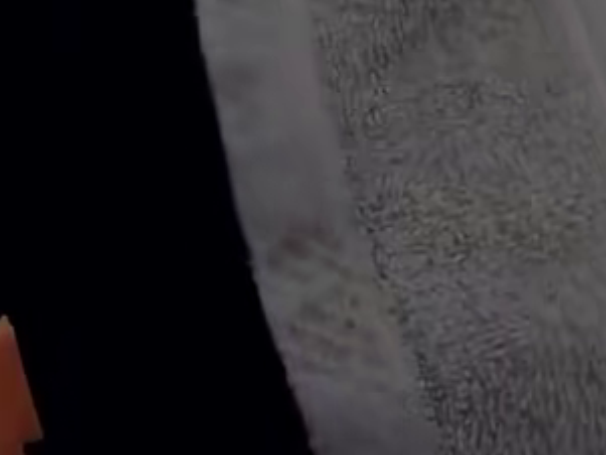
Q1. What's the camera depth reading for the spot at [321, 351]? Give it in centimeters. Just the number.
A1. 16.6

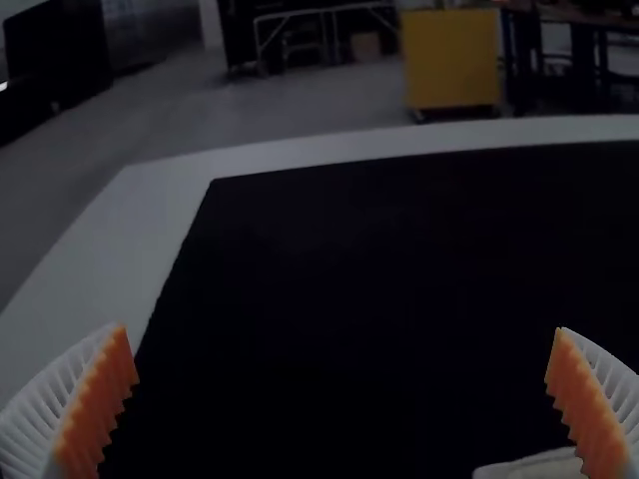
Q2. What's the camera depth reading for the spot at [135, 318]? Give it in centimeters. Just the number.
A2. 54.0

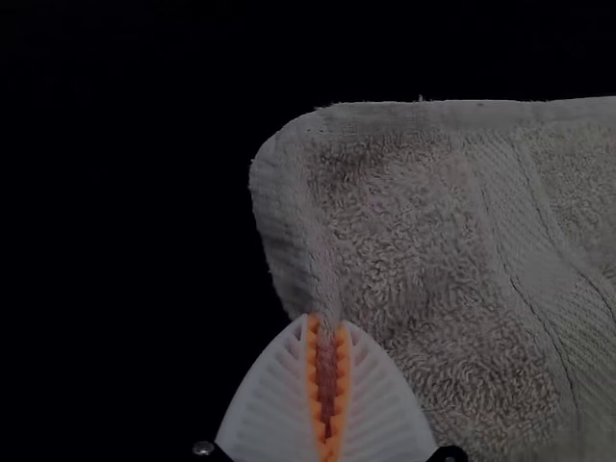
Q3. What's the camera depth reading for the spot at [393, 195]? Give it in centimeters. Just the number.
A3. 20.9

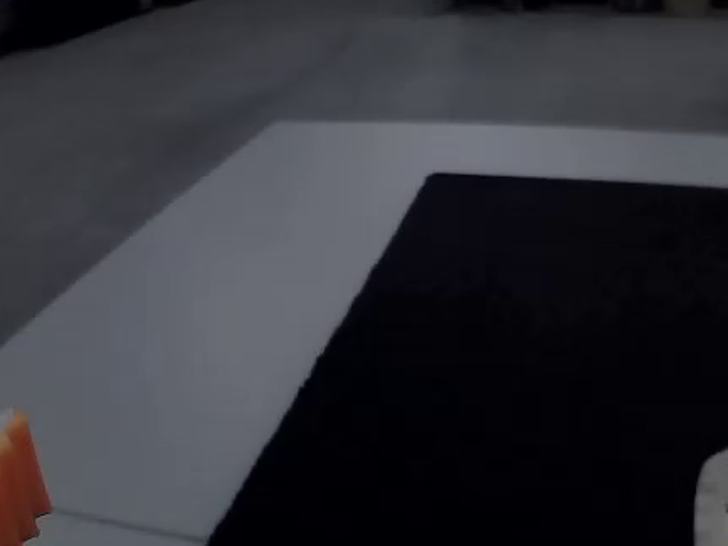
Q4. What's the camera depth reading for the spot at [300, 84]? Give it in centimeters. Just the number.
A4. 452.0

